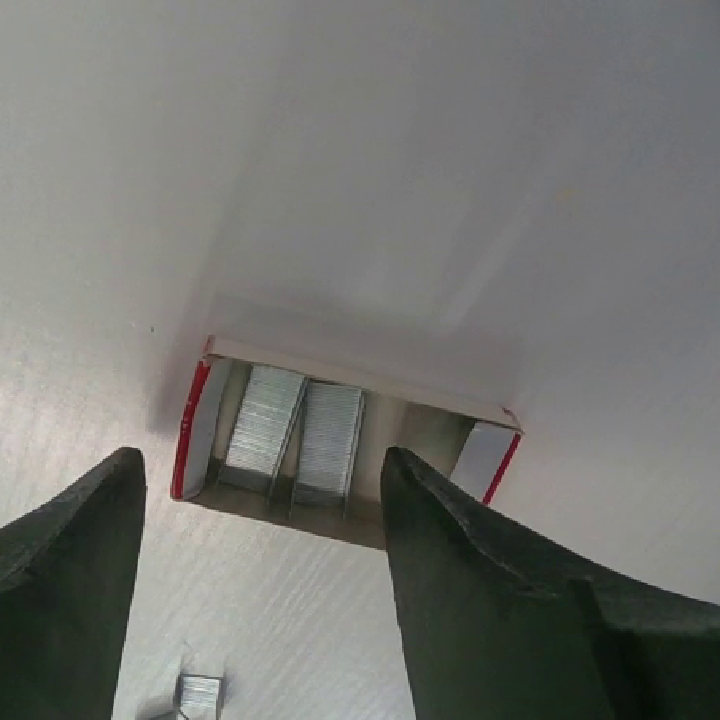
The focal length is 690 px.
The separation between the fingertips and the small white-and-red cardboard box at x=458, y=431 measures 4.3 centimeters.
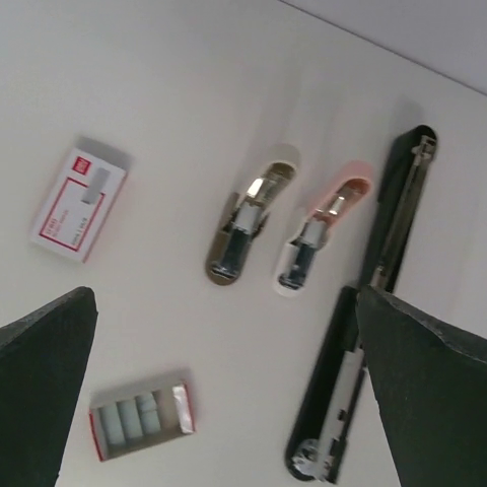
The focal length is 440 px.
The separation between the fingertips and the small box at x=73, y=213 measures 17.5 centimeters.
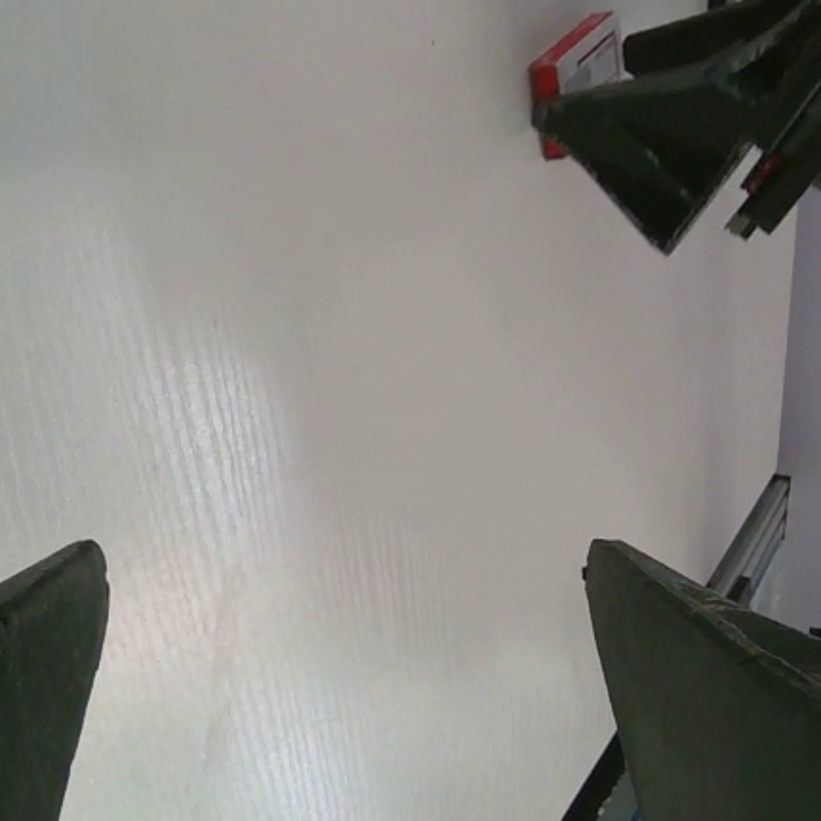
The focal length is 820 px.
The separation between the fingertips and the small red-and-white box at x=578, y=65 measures 28.2 centimeters.
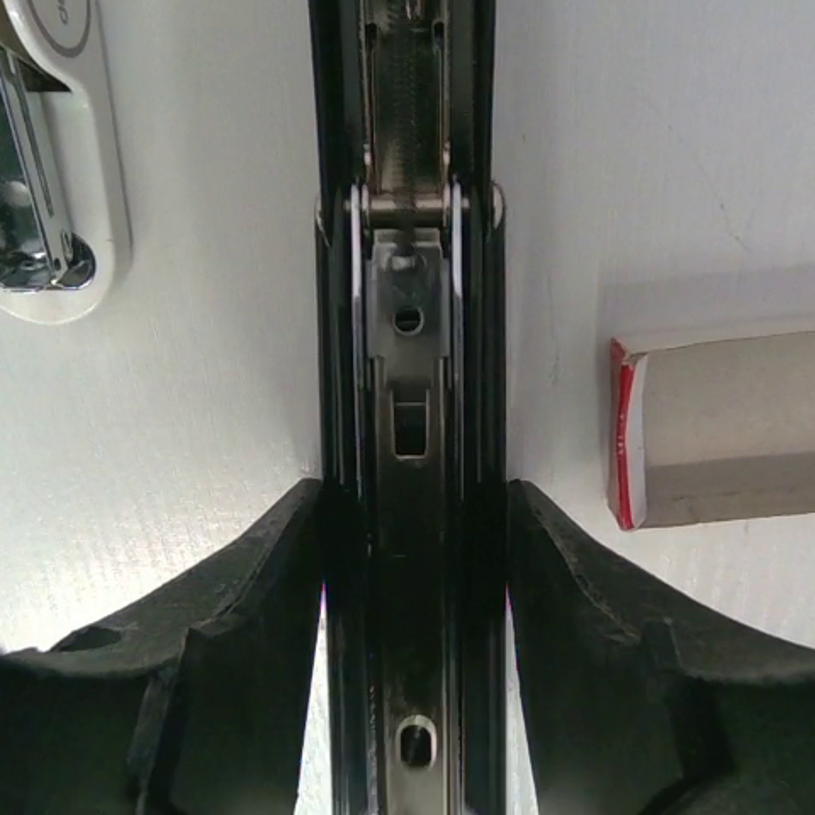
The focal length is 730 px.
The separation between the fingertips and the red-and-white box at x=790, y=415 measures 7.6 centimeters.
